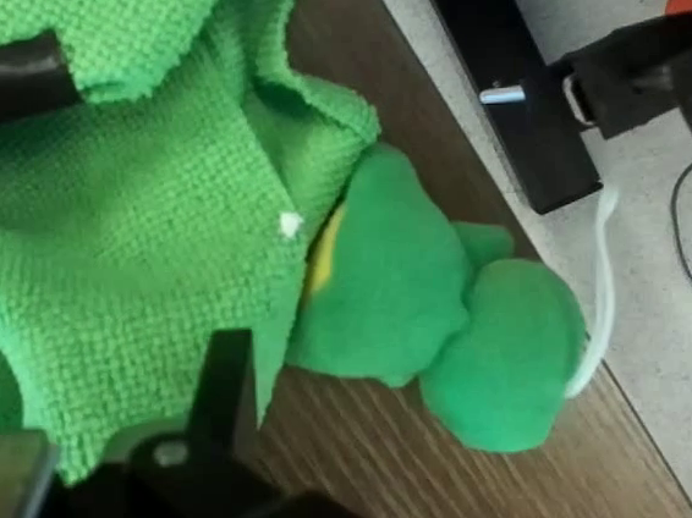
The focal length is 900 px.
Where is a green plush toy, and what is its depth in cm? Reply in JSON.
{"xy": [428, 309], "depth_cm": 20.2}
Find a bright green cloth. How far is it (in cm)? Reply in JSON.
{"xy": [4, 273], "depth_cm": 18.5}
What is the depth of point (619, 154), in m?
0.942
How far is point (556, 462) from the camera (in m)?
0.231
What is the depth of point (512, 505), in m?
0.232
